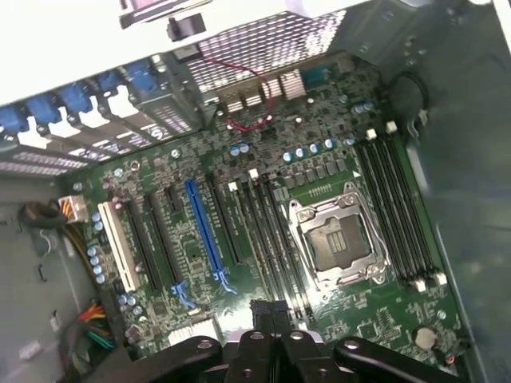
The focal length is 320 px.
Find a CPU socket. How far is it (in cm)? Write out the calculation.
Pixel: (341, 246)
Edge pixels: (324, 200), (354, 282)
Span in pixels = √((354 - 324)² + (282 - 200)²) = 87 px
Physical span ≈ 8.3 cm
Distance from the camera = focal length × physical span / span in pixels = 320 × 8.3 / 87 = 30.5 cm
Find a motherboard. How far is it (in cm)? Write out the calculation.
Pixel: (299, 211)
Edge pixels: (119, 305), (421, 200)
Span in pixels = √((421 - 119)² + (305 - 200)²) = 320 px
Physical span ≈ 30.8 cm
Distance from the camera = focal length × physical span / span in pixels = 320 × 30.8 / 320 = 30.8 cm
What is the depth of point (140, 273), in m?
0.303
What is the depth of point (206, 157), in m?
0.305
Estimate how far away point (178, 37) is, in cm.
15.4
